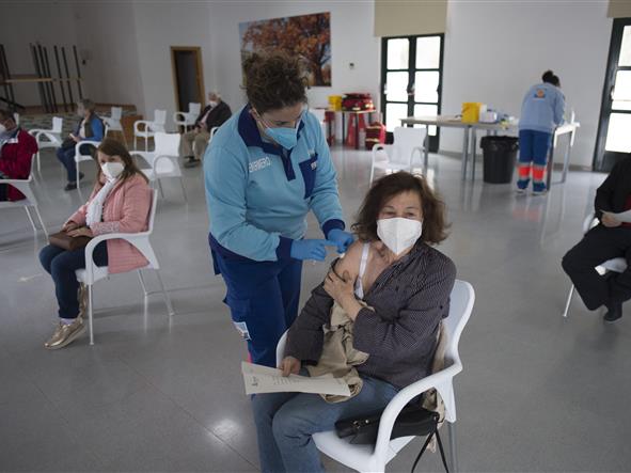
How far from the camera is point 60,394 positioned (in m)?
2.28

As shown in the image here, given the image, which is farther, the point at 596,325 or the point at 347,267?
the point at 596,325

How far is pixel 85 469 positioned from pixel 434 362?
4.56 ft

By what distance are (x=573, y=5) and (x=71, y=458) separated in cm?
757

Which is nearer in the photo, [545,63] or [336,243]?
[336,243]

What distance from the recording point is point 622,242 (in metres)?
2.65

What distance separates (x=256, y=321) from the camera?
172 centimetres

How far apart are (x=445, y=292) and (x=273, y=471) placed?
0.81m

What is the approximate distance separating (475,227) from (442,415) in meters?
3.33

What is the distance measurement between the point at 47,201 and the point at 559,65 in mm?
7113

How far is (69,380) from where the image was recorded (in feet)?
7.84

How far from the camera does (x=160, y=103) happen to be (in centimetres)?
1137

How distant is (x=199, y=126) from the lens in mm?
8093

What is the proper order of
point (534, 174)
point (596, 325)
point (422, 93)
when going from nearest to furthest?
point (596, 325), point (534, 174), point (422, 93)

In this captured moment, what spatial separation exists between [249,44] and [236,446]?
10866mm

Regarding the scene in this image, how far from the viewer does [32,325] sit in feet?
9.64

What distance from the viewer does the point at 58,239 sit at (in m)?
2.66

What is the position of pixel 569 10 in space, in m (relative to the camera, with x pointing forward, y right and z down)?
(6.52, 3.49, -3.11)

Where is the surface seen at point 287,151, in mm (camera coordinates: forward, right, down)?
(1652, -96, -295)

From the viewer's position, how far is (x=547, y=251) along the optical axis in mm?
3862

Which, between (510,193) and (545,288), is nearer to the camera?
(545,288)

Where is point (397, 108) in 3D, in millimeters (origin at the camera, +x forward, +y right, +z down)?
(9217, 1591, -2476)

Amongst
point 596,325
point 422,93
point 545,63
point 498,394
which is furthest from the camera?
point 422,93
